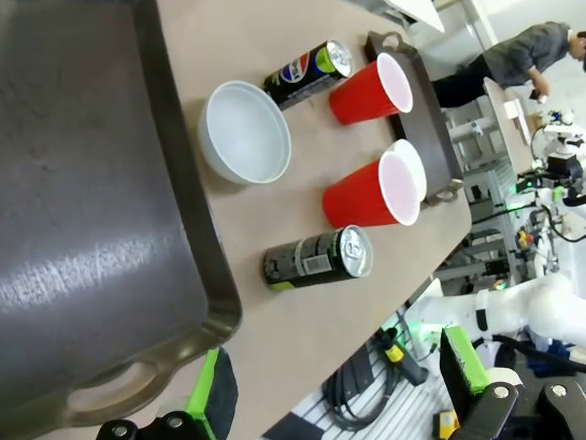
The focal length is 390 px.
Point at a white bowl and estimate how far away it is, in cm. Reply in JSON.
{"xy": [244, 138], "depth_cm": 45.2}
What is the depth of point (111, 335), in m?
0.292
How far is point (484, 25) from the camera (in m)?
3.338
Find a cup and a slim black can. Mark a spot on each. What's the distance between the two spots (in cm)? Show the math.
Cup: pixel (377, 91), depth ≈ 55.6 cm
Slim black can: pixel (325, 65), depth ≈ 44.0 cm
Difference across the image ≈ 8.3 cm
Depth difference = 55.6 - 44.0 = 11.6 cm
Straight-line distance = √(difference across the image² + depth difference²) = √(8.3² + 11.6²) = 14.3 cm
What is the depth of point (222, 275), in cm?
37.3
